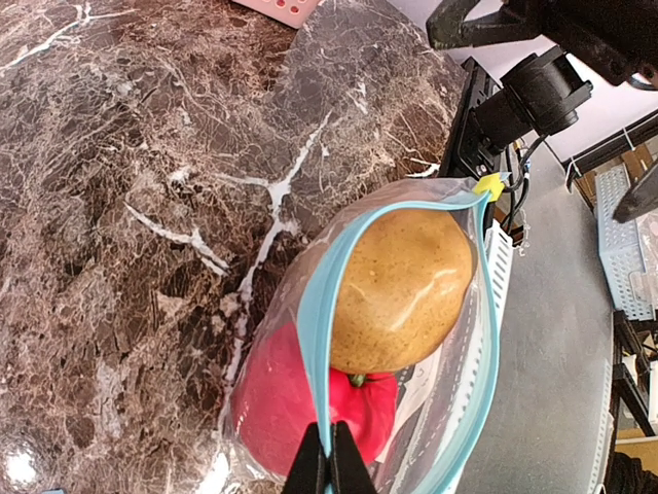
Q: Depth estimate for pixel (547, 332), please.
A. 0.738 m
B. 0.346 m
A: B
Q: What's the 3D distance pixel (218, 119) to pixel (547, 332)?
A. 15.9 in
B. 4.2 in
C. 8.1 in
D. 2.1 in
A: A
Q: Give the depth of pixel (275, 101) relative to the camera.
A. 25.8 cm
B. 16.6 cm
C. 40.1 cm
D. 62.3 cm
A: A
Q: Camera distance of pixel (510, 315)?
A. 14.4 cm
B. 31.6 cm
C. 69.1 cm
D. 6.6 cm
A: B
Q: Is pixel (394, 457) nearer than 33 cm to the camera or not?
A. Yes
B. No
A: A
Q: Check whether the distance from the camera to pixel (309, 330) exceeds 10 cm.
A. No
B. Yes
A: A
